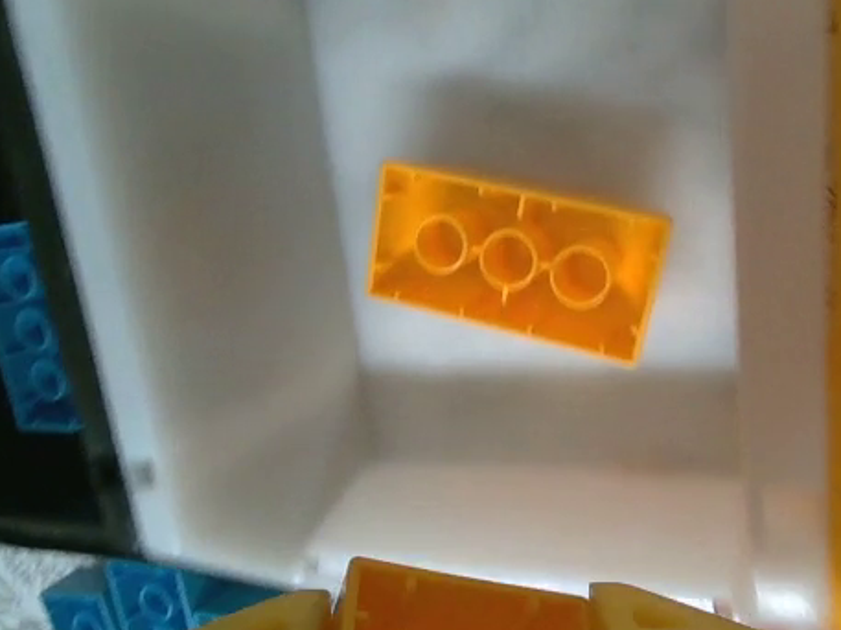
Q: Set the gripper width for the orange lego seen at (521, 260): how wide is it? Round it. Write numbers in words.
A: three centimetres
Q: Okay, and how long is the orange lego seen at (521, 260)? Round it. Write numbers in words.
A: six centimetres
Q: What's the spatial distance between the white container seen at (230, 61) and the orange lego seen at (521, 260)? Round it. Write numbers in words.
A: eight centimetres
